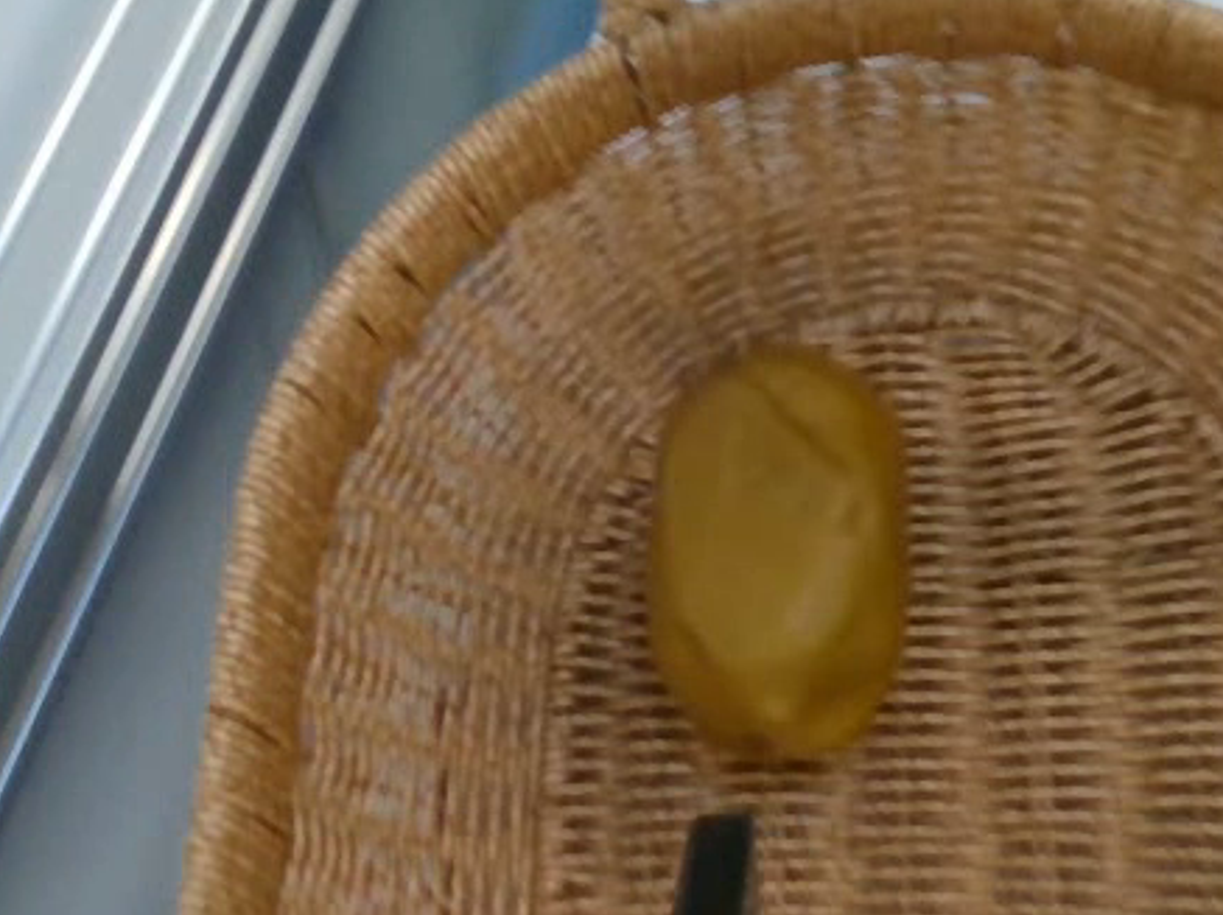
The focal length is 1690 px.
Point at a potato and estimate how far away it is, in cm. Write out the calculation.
Location: (779, 558)
Endpoints: (778, 345), (778, 762)
Apparent size = 762 - 345 = 417 px
Physical size: about 8.8 cm
Distance from the camera = focal length * physical size / apparent size = 1690 * 8.8 / 417 = 35.7 cm
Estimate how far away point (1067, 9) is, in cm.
36.0
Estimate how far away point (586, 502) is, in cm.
40.5
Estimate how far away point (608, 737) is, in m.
0.383
